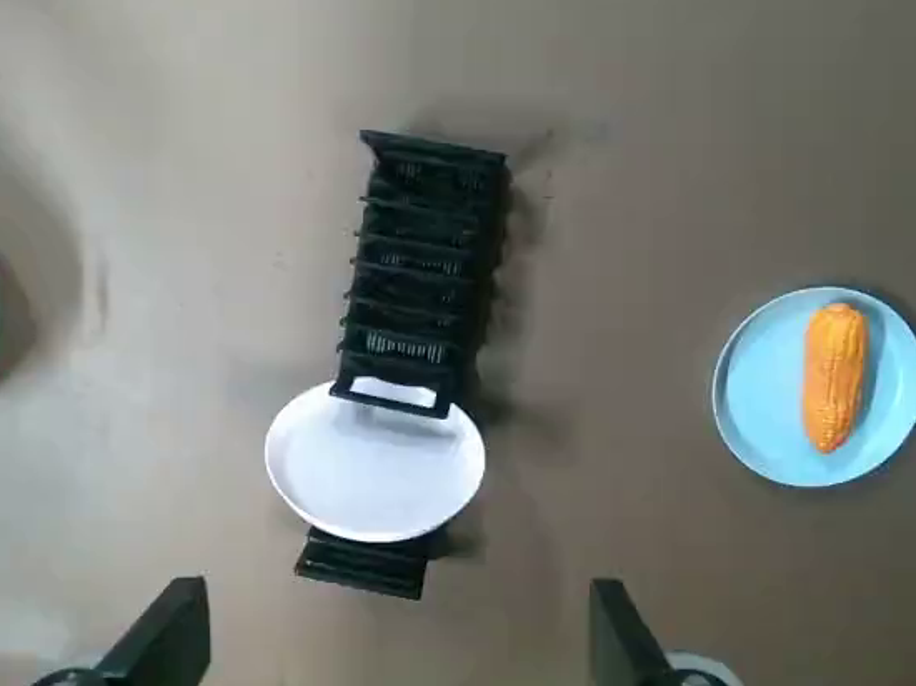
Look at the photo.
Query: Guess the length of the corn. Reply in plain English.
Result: My estimate is 5.4 inches.
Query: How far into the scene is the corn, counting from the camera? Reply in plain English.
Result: 22.2 inches or so.
